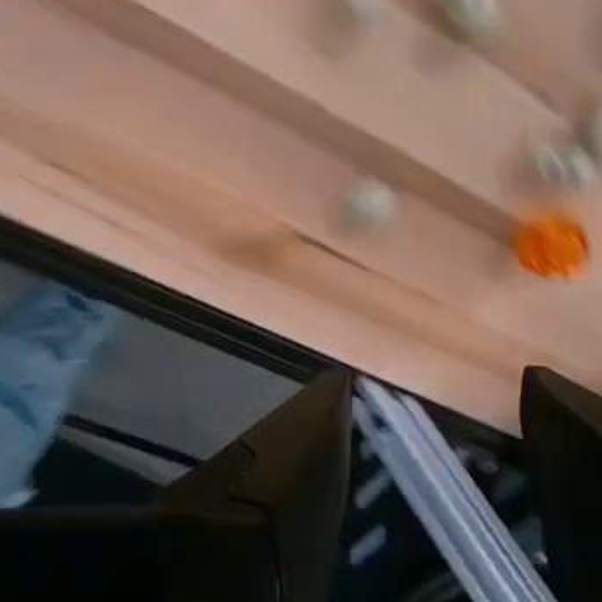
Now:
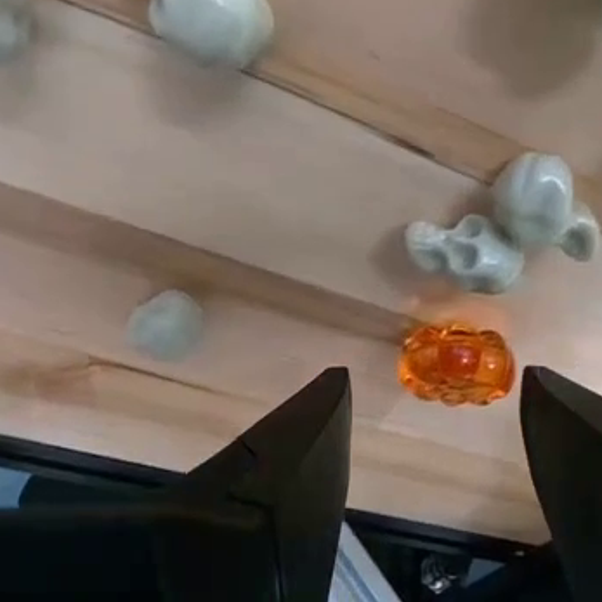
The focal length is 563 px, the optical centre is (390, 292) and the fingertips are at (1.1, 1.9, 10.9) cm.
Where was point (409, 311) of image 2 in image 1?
[522, 212]
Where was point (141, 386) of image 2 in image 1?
[325, 263]
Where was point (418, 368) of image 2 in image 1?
[537, 254]
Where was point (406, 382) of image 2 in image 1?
[527, 265]
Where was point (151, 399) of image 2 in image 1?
[327, 276]
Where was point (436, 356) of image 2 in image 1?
[550, 245]
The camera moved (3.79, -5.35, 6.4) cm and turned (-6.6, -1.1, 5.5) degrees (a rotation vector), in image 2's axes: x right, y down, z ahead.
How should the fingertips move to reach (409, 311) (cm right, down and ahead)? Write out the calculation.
In image 1: (522, 212)
Lens distortion: small
Without the rotation = (522, 212) rotated by (6.6, 1.1, -5.5) degrees = (525, 131)
Parallax in y = 131 - 311 = -180 px
Pixels from centre = 131 - 292 = -161 px
Depth = (focal length * move down - pixels from centre * move ahead) / parallax = (563 * (-5.35) - (-161) * 6.4) / (-180) = (-3012.05 - (-1030.4)) / (-180) = -1981.65 / (-180) = 11.0 cm
Right of the camera = (x - centre x) * depth / focal length = (409 - 390) * 11.0 / 563 = 0.4 cm
Down from the camera = (y - centre y) * depth / focal length = (311 - 292) * 11.0 / 563 = 0.4 cm
From the fingertips = (right, down, depth) - fingertips = (0.4, 0.4, 11.0) - (1.1, 1.9, 10.9) = (-0.7, -1.5, 0.1) cm
Between the fingers? maybe
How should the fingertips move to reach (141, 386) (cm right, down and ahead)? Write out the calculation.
In image 1: (325, 263)
Lens distortion: small
Without the rotation = (325, 263) rotated by (6.6, 1.1, -5.5) degrees = (330, 203)
Parallax in x = 330 - 141 = 189 px
Pixels from centre = 330 - 390 = -60 px
Depth = (focal length * move right - pixels from centre * move ahead) / parallax = (563 * 3.79 - (-60) * 6.4) / 189 = (2133.77 - (-384)) / 189 = 2517.77 / 189 = 13.3 cm
Right of the camera = (x - centre x) * depth / focal length = (141 - 390) * 13.3 / 563 = -5.9 cm
Down from the camera = (y - centre y) * depth / focal length = (386 - 292) * 13.3 / 563 = 2.2 cm
From the fingertips = (right, down, depth) - fingertips = (-5.9, 2.2, 13.3) - (1.1, 1.9, 10.9) = (-7.0, 0.3, 2.4) cm
Between the fingers? no
